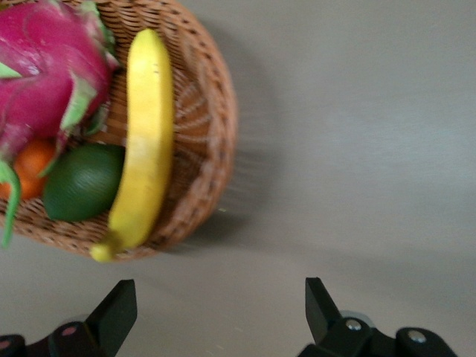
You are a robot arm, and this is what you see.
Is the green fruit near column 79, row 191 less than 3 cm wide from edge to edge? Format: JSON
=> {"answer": false}
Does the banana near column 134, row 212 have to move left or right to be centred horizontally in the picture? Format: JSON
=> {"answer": "right"}
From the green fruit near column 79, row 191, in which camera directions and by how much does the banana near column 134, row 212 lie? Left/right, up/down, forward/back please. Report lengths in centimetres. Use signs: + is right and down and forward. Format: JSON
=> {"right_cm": 5.1, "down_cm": 1.7, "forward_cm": -0.7}
